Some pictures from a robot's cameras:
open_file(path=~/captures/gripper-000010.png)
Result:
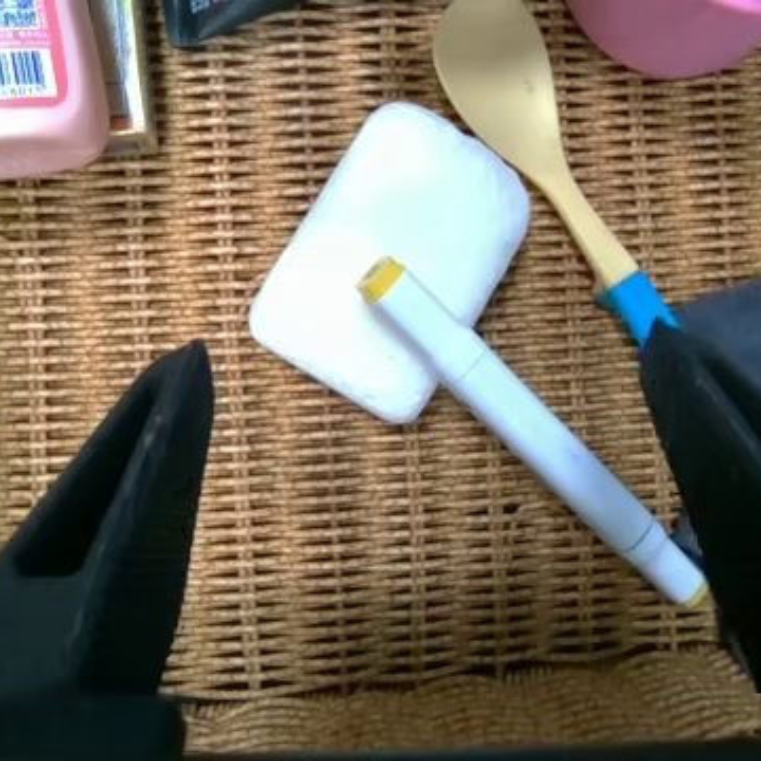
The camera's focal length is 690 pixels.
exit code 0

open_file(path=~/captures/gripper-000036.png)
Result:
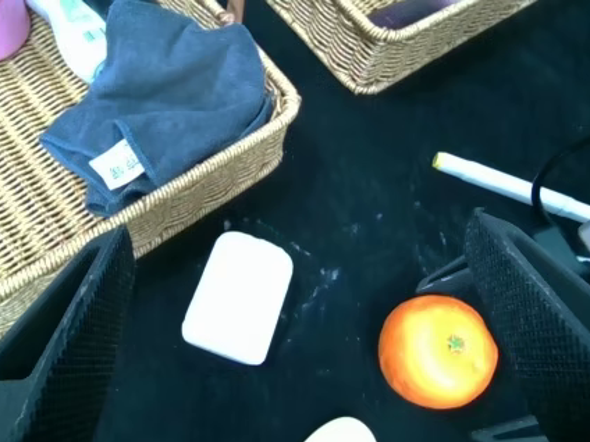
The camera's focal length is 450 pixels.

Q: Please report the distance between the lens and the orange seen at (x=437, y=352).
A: 0.280m
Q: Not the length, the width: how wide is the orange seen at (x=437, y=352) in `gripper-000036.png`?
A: 0.076m
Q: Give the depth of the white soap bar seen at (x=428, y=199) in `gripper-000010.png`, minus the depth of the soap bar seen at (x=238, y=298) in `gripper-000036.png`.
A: -0.111m
